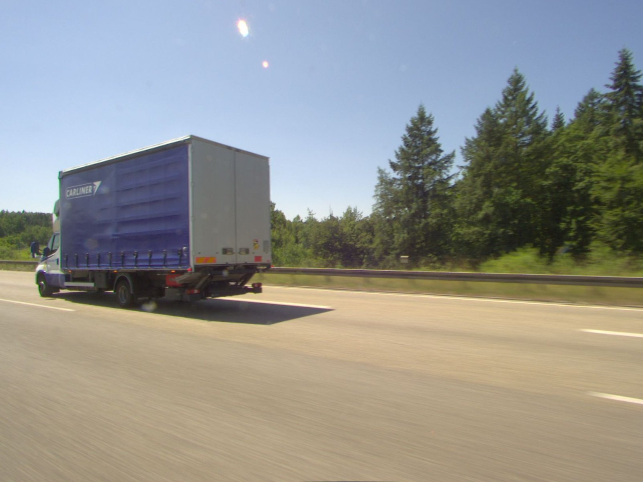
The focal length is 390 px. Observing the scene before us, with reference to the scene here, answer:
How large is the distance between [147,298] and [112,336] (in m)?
3.63

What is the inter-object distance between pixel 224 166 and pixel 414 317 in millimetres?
5234

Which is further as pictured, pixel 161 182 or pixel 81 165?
pixel 81 165

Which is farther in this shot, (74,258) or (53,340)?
(74,258)

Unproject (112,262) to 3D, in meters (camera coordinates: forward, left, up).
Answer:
(10.94, 5.57, -0.57)

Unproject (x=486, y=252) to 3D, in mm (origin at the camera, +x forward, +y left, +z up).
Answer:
(46559, -20004, -1337)

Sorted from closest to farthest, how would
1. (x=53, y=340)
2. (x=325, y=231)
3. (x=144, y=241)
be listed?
(x=53, y=340) → (x=144, y=241) → (x=325, y=231)

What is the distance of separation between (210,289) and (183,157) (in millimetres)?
2967

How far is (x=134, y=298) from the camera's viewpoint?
1250 centimetres

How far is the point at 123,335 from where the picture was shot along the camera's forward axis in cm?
712

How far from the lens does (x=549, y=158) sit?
157ft

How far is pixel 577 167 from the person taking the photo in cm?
4403

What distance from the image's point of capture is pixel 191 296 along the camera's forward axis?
9.88 metres

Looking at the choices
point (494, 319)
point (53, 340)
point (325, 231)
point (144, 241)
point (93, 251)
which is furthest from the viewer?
point (325, 231)

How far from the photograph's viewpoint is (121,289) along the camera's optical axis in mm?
11650

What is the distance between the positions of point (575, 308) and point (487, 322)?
3874 mm

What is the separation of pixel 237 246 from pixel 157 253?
2394 millimetres

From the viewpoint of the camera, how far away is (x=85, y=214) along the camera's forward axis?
11806 mm

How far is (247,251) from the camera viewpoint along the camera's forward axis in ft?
29.8

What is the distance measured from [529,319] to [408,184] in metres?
46.3

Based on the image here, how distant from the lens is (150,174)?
396 inches

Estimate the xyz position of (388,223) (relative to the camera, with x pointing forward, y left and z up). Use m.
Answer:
(54.19, -9.40, 2.24)

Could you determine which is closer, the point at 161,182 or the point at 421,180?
the point at 161,182
